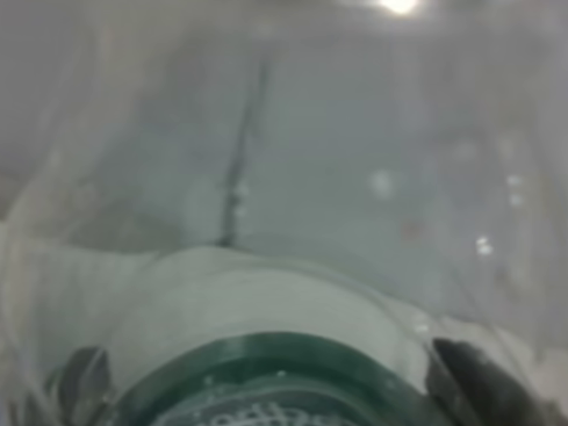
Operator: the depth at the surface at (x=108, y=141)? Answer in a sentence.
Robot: In camera coordinates, the surface at (x=108, y=141) has a depth of 29.6 cm.
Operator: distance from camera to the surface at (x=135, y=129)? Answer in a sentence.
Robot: The surface at (x=135, y=129) is at a depth of 29.5 cm.
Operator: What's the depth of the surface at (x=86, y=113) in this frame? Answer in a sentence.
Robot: The distance from the camera to the surface at (x=86, y=113) is 29.3 cm.
